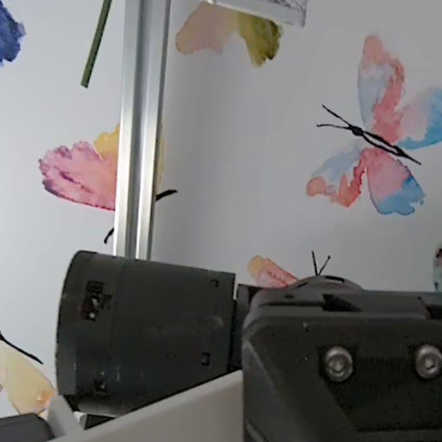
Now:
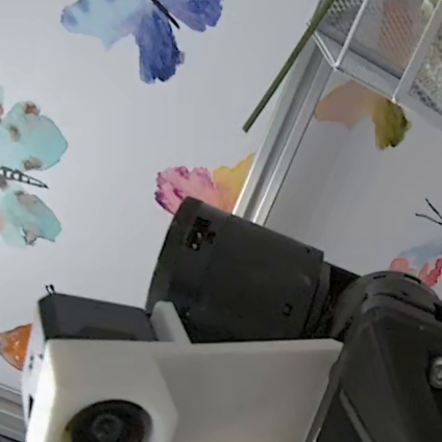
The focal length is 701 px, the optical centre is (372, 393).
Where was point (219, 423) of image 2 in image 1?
moved
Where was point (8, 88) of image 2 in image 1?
out of view
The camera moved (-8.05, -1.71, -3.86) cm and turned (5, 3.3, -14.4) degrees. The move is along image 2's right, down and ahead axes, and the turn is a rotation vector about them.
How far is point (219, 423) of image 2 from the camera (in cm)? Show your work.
Same point in image 1: it moved, so can't triangulate
Estimated depth ≈ 19.6 cm
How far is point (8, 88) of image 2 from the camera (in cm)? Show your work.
Same point in image 1: out of view, so can't triangulate
Estimated depth ≈ 62.9 cm
